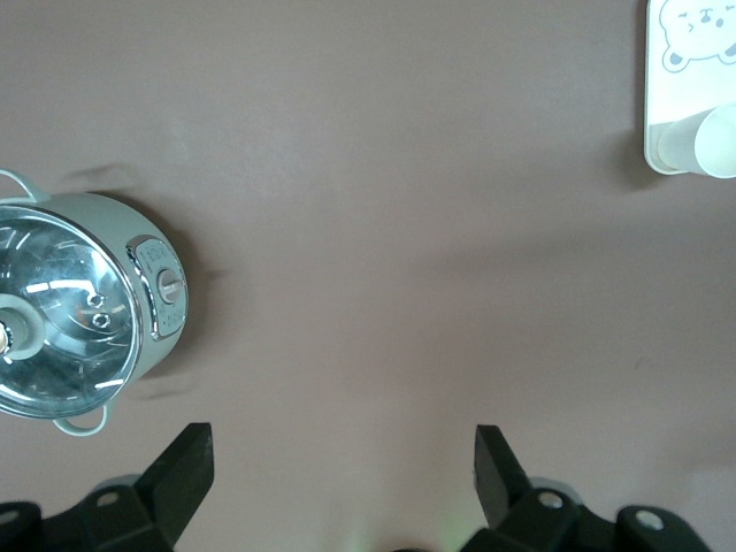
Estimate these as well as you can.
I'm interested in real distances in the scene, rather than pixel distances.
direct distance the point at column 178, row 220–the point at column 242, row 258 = 0.094 m
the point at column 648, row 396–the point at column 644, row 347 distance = 0.075 m
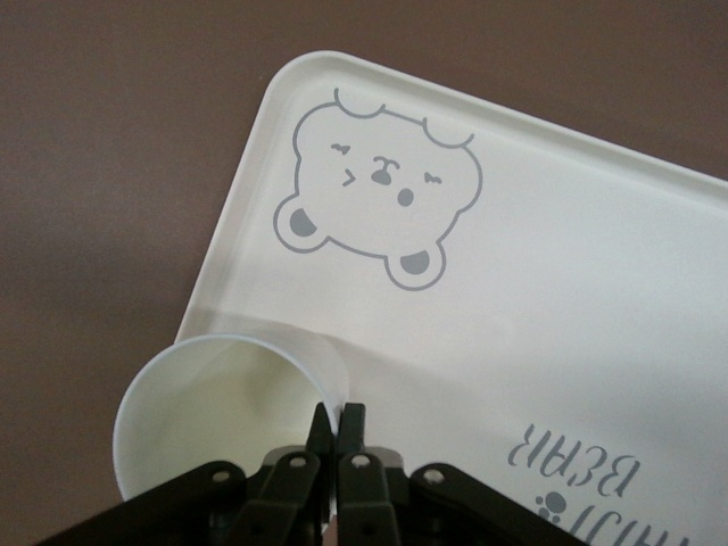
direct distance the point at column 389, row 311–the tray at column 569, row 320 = 0.094 m
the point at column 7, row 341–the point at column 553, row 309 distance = 0.290 m
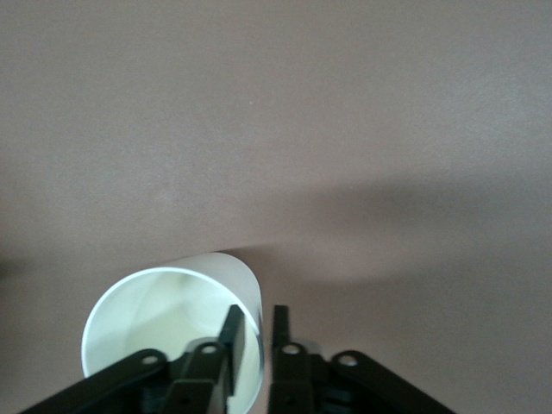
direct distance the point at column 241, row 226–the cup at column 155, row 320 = 0.074 m
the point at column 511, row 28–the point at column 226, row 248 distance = 0.218 m
